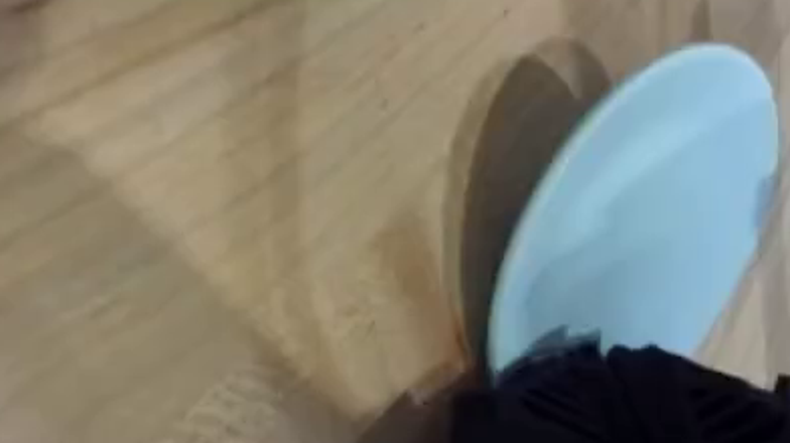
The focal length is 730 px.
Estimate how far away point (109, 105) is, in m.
0.095
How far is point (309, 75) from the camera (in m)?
0.123
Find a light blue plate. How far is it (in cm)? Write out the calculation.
Location: (643, 222)
Edge pixels: (588, 334), (731, 48)
Size in the image = √((731 − 588)² + (334 − 48)²) = 320 px
True size ≈ 7.8 cm
Distance = focal length × true size / size in the image = 730 × 7.8 / 320 = 17.8 cm
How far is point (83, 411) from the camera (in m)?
0.096
